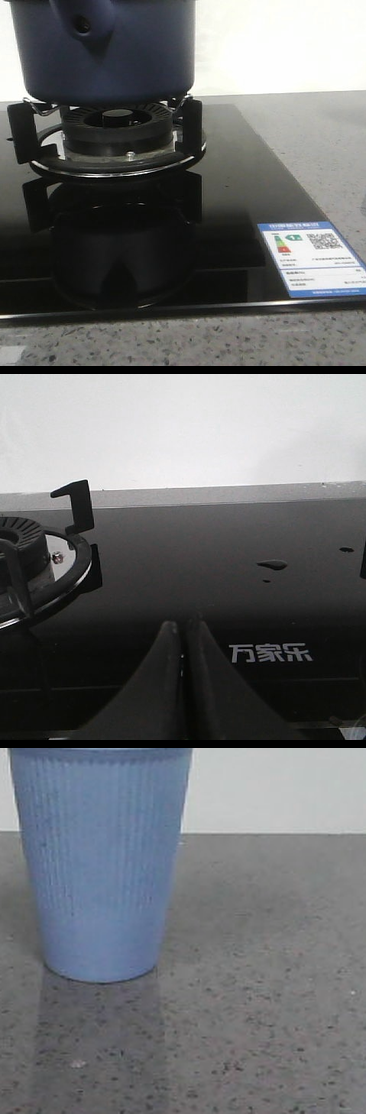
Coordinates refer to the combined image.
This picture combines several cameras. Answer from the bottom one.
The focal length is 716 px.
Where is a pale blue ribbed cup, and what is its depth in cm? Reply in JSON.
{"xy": [97, 846], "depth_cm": 29.1}
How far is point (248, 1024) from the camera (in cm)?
30.3
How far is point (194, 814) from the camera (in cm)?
57.2
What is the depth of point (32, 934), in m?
0.39
